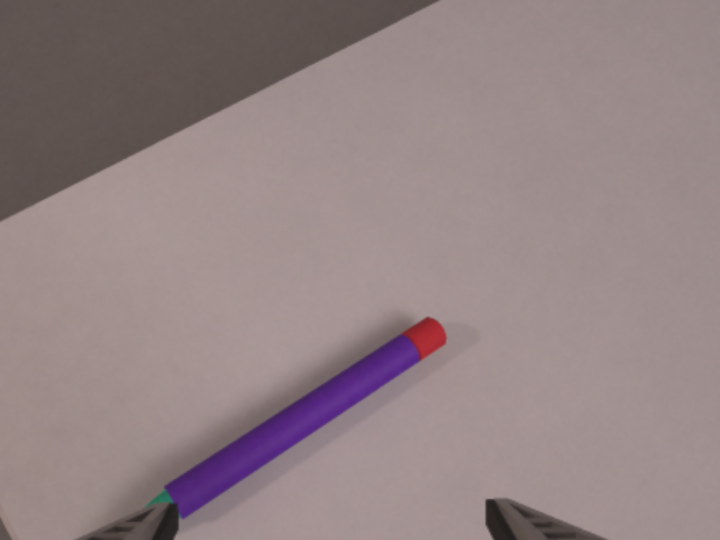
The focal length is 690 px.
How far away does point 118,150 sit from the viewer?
55.34 inches

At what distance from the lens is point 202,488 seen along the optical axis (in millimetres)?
201

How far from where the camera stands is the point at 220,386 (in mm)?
230

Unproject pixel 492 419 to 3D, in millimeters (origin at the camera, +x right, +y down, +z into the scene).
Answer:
(43, 50, 235)

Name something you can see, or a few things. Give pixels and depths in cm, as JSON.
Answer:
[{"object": "marker", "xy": [300, 419], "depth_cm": 21.6}]

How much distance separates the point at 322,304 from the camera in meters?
0.251

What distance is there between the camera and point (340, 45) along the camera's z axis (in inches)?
64.81

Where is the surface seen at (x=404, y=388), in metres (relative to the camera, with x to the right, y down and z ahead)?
(0.014, 0.040, 0.238)

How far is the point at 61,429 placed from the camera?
21.6cm

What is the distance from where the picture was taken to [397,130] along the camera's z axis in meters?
0.301

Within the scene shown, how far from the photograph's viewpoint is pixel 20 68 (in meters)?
1.501
